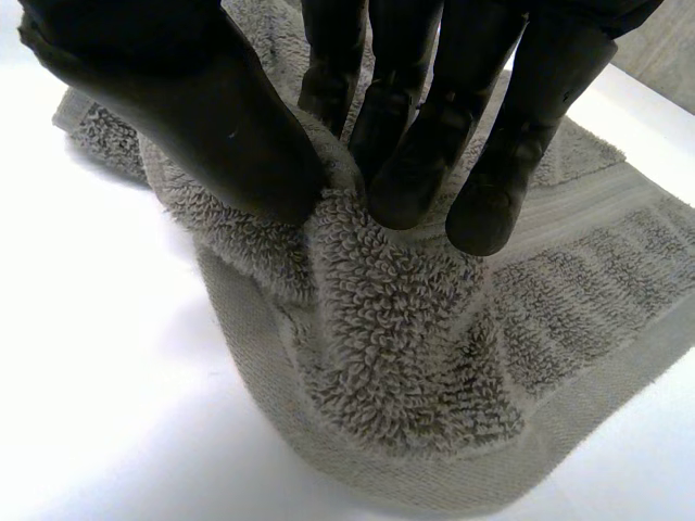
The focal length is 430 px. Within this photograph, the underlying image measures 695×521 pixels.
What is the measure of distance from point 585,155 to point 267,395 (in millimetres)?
263

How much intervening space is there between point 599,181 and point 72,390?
11.29 inches

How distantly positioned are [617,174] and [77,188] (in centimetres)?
30.3

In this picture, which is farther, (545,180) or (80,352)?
(545,180)

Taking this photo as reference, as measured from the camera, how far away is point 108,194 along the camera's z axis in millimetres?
153

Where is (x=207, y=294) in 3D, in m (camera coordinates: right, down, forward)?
(-0.043, 0.012, 0.137)

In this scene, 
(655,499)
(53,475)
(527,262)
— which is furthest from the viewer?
(527,262)

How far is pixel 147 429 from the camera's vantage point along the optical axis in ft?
0.36

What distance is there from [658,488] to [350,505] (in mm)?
105

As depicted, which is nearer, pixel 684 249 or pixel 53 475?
pixel 53 475

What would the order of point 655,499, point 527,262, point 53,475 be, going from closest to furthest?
point 53,475, point 655,499, point 527,262

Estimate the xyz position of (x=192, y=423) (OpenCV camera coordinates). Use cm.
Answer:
(-4.0, 4.4, 11.2)

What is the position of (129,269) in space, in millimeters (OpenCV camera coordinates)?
(-69, 4, 136)

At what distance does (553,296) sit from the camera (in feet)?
0.59

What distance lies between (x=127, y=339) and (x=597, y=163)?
0.29 meters

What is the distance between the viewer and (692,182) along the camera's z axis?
13.39 inches

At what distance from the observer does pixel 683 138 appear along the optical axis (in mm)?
420

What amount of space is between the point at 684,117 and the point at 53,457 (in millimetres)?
633

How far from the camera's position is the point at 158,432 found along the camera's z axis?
0.359ft

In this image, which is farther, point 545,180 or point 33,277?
point 545,180

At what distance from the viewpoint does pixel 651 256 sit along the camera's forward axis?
0.732 ft

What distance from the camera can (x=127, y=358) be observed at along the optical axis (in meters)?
0.12

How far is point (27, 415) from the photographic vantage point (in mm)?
105
